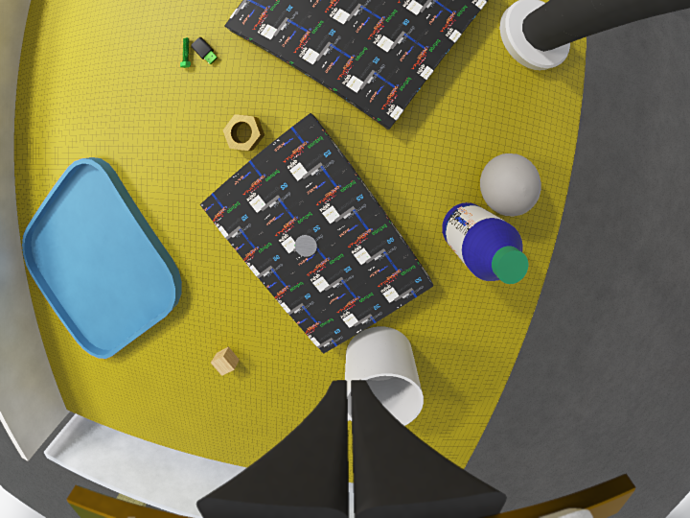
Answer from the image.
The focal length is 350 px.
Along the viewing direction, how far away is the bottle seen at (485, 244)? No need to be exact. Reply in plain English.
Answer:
294 mm, roughly.
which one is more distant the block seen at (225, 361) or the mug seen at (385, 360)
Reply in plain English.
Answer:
the block
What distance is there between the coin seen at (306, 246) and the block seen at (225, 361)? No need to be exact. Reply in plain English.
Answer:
Estimated: 205 mm.
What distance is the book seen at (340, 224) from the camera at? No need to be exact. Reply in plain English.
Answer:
About 379 mm.
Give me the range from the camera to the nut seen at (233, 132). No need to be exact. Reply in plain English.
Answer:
About 365 mm from the camera.
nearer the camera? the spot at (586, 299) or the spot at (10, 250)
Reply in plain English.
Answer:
The spot at (10, 250) is closer.
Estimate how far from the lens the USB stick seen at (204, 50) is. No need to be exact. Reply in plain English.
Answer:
334 mm, roughly.
